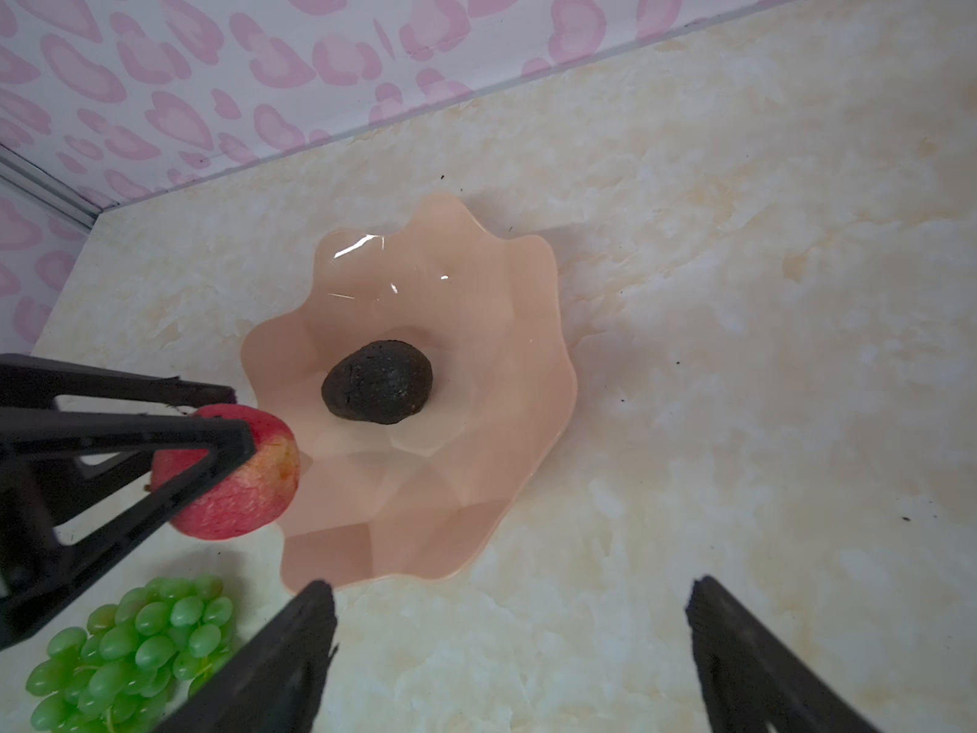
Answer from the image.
Judging by the camera image, is 'the gripper is not to the left of the dark bumpy avocado' true or false?
true
Compared with the dark bumpy avocado, does the red fruit at column 248, row 499 need the focus ring turned more toward minimum focus?
yes
To centre the red fruit at column 248, row 499 in view, should the wrist camera pan right or left?
left
Plotting raw top-origin pixel (x, y) centers on a standard y-up chart, which point sits nearer the chart's top, the dark bumpy avocado or the red fruit at column 248, row 499?
the red fruit
